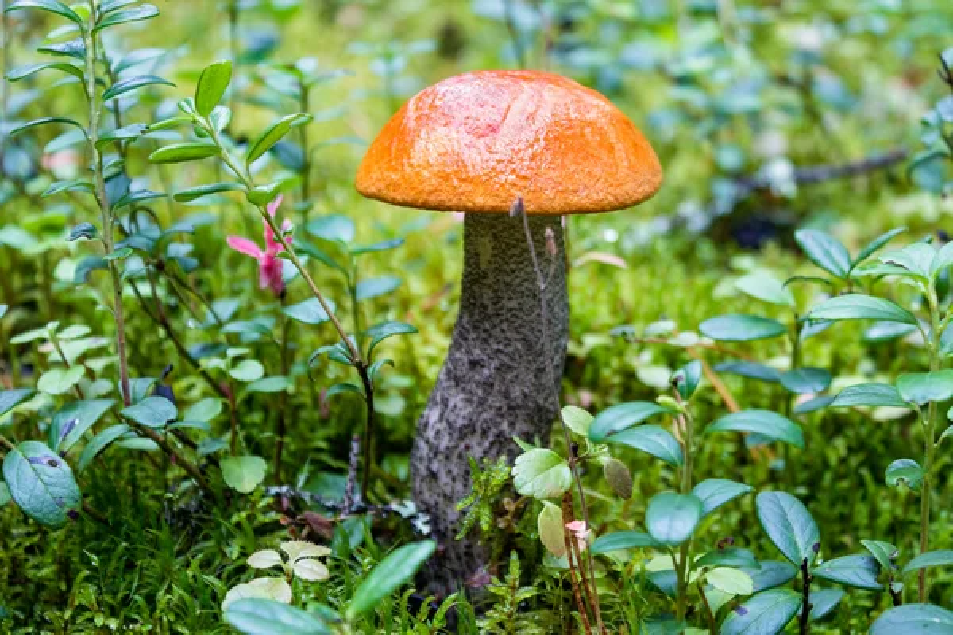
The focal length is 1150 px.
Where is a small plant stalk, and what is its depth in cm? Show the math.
Pixel: (320, 299)
Edge pixels: (208, 124), (367, 486)
Span in the image = √((367 − 208)² + (486 − 124)²) = 395 px
True span ≈ 10.4 cm
Distance from the camera = focal length × true span / span in the image = 1150 × 10.4 / 395 = 30.3 cm
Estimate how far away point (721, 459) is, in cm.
39.5
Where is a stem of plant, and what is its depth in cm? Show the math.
Pixel: (556, 396)
Edge pixels: (521, 199), (604, 631)
Span in the image = √((604 − 521)² + (631 − 199)²) = 440 px
True span ≈ 10.5 cm
Distance from the camera = focal length × true span / span in the image = 1150 × 10.5 / 440 = 27.4 cm
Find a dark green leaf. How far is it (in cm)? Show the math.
Pixel: (861, 310)
Edge pixels: (812, 308), (912, 313)
Span in the image = √((912 − 812)² + (313 − 308)²) = 100 px
True span ≈ 2.4 cm
Distance from the camera = focal length × true span / span in the image = 1150 × 2.4 / 100 = 27.6 cm
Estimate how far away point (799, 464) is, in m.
0.393
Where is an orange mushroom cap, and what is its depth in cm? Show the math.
Pixel: (509, 150)
Edge pixels: (369, 150), (652, 150)
Span in the image = 652 − 369 = 283 px
True span ≈ 7.2 cm
Distance from the camera = focal length × true span / span in the image = 1150 × 7.2 / 283 = 29.3 cm
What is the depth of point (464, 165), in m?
0.286
